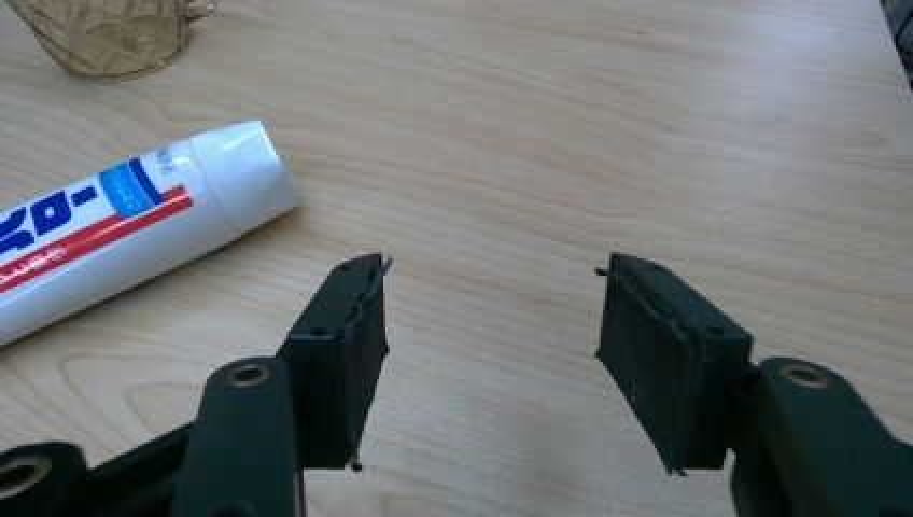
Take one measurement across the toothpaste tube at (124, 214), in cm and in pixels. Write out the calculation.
Real size ≈ 3.8 cm
Edges: (105, 171), (152, 275)
Size in pixels = sqrt((152 - 105)^2 + (275 - 171)^2) = 114 px
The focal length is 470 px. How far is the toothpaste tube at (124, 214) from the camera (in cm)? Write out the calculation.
Depth = focal length * real size / size in pixels = 470 * 3.8 / 114 = 15.7 cm
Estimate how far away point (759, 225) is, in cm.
19.0
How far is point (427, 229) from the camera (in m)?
0.189
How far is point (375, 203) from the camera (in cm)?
19.7
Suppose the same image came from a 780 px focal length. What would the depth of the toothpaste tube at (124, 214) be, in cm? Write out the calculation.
Depth = focal length * real size / size in pixels = 780 * 3.8 / 114 = 26.0 cm
